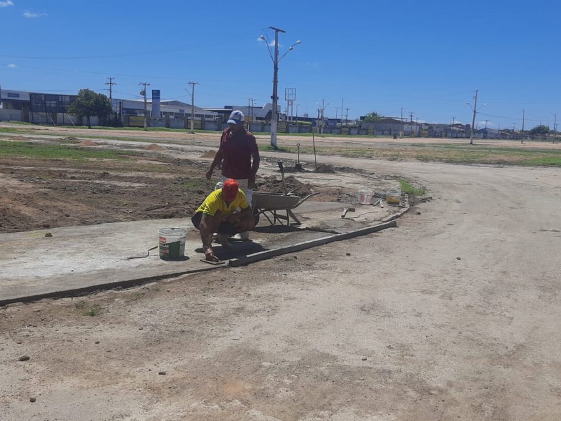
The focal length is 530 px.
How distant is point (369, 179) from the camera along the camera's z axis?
21.1m

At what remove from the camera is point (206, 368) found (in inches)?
159

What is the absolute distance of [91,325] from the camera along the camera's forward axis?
4807 mm

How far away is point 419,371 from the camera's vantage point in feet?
13.6

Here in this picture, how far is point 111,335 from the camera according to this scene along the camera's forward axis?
15.1 feet

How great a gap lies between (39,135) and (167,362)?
48.0 m

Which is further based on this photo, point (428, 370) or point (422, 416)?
point (428, 370)

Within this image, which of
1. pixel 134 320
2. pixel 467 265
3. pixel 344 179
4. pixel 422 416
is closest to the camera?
pixel 422 416

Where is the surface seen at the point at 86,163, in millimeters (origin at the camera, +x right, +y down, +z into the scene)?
(-7729, -1894, 21271)

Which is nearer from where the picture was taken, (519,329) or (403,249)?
(519,329)

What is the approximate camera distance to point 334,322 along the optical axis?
5104 mm

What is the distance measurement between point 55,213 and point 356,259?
19.4ft

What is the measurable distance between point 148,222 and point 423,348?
6.30m

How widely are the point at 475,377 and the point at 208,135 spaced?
67019 mm

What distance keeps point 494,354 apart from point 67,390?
3426 millimetres

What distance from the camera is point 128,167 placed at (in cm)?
2045

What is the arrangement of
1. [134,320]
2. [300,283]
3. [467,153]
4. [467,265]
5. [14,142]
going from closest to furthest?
1. [134,320]
2. [300,283]
3. [467,265]
4. [14,142]
5. [467,153]

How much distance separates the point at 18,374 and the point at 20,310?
136 cm

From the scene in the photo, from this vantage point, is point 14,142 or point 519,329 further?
point 14,142

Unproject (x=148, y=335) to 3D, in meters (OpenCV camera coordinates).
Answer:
(-1.16, 1.09, 4.63)

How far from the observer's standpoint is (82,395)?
3584mm

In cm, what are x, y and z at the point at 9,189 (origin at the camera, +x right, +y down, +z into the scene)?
(-663, -52, 1309)

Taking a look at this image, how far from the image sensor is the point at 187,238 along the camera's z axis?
8.38m
